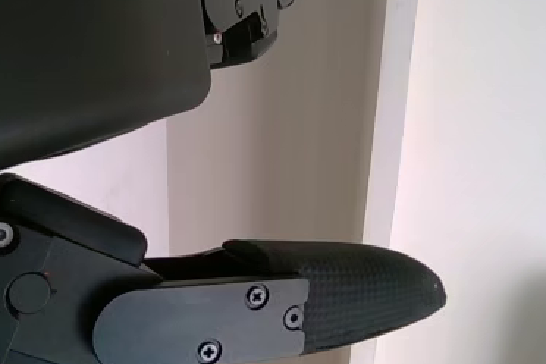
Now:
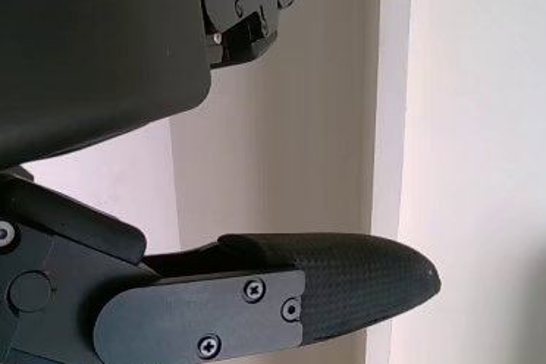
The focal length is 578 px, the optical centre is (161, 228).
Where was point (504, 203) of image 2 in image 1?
[493, 232]
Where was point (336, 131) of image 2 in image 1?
[331, 151]
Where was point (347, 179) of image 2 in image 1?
[339, 200]
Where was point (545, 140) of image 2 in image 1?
[537, 172]
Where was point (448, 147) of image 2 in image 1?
[442, 174]
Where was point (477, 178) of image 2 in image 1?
[469, 206]
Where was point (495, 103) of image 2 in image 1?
[491, 133]
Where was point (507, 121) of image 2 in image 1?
[501, 151]
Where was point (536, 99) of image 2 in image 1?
[531, 131]
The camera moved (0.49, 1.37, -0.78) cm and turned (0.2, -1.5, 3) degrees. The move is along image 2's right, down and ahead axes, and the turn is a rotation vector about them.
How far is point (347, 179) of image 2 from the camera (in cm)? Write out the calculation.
Same point in image 1: (339, 200)
Lens distortion: small
With the camera's turn undone = (339, 200) rotated by (-0.2, 1.5, -3) degrees = (354, 192)
Shift in y = 192 - 179 = 13 px
Pixels from centre = 192 - 228 = -36 px
Depth = (focal length * move down - pixels from centre * move ahead) / shift = (578 * 1.37 - (-36) * (-0.78)) / 13 = (791.86 - 28.08) / 13 = 763.78 / 13 = 58.8 cm
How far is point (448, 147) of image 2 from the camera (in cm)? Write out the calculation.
Same point in image 1: (442, 174)
Lens distortion: small
With the camera's turn undone = (442, 174) rotated by (-0.2, 1.5, -3) degrees = (458, 160)
Shift in y = 160 - 147 = 13 px
Pixels from centre = 160 - 228 = -68 px
Depth = (focal length * move down - pixels from centre * move ahead) / shift = (578 * 1.37 - (-68) * (-0.78)) / 13 = (791.86 - 53.04) / 13 = 738.82 / 13 = 56.8 cm
